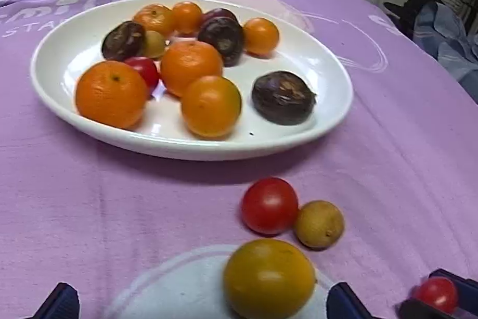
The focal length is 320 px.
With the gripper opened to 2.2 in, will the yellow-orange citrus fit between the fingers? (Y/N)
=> Y
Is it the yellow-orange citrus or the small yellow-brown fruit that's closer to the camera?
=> the yellow-orange citrus
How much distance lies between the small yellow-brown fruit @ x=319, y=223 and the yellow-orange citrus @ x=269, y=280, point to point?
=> 2.0 in
